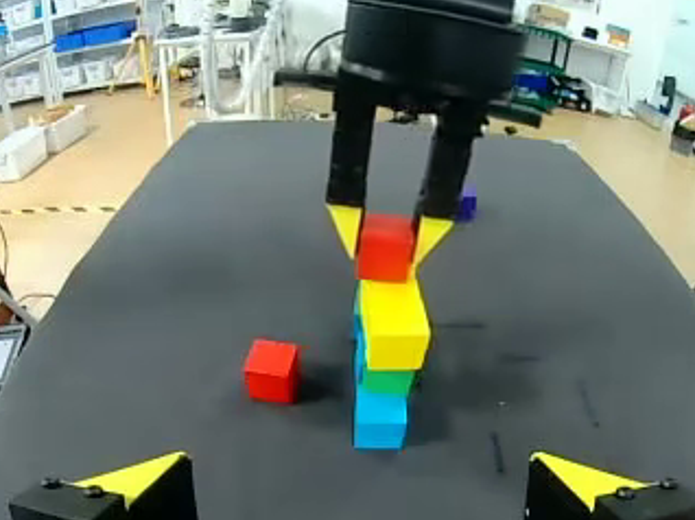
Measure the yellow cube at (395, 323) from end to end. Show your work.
Real span: about 5.0 cm
Edges: (391, 284), (400, 371)
Span in the image = sqrt((400 - 391)^2 + (371 - 284)^2) = 87 px
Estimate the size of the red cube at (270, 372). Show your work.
Real span: about 4.0 cm
Edges: (267, 399), (275, 341)
Span in the image = sqrt((275 - 267)^2 + (399 - 341)^2) = 59 px
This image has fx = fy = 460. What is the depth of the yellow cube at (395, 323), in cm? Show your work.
Depth = focal length * real span / span in the image = 460 * 5.0 / 87 = 26.4 cm
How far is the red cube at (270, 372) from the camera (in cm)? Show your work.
Depth = focal length * real span / span in the image = 460 * 4.0 / 59 = 31.2 cm
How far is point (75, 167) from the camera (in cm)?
233.7
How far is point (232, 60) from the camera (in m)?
3.567
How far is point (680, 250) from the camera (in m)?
2.120
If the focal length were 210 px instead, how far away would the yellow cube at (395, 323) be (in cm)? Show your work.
Depth = focal length * real span / span in the image = 210 * 5.0 / 87 = 12.1 cm
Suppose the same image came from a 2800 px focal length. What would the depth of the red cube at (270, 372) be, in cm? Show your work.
Depth = focal length * real span / span in the image = 2800 * 4.0 / 59 = 189.8 cm
